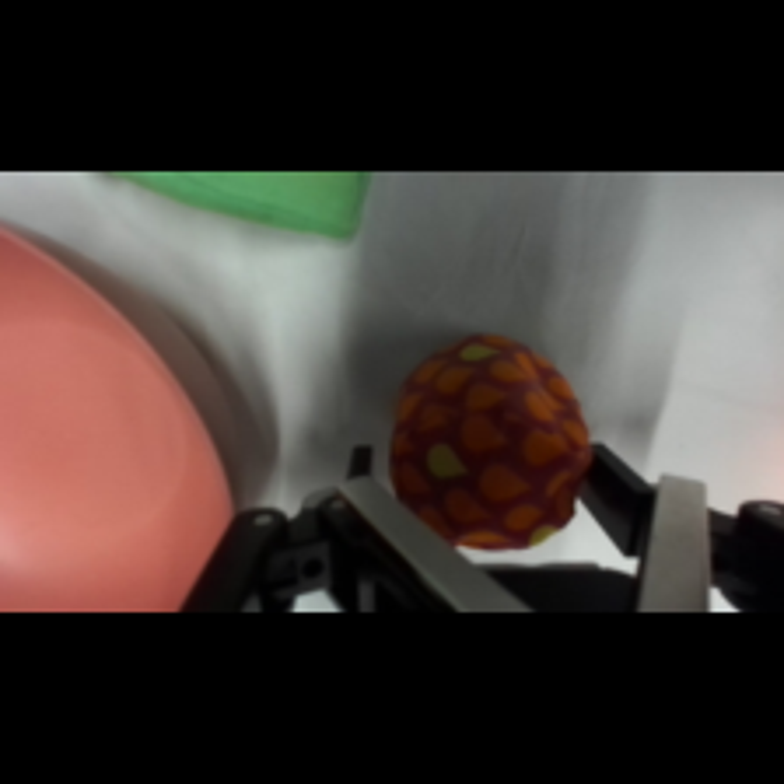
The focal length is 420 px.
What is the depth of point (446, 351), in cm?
14.2
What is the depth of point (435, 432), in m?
0.127
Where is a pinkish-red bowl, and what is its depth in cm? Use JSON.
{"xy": [96, 456], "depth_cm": 17.2}
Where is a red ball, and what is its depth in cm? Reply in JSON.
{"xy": [491, 439], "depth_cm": 12.1}
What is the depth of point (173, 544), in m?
0.177
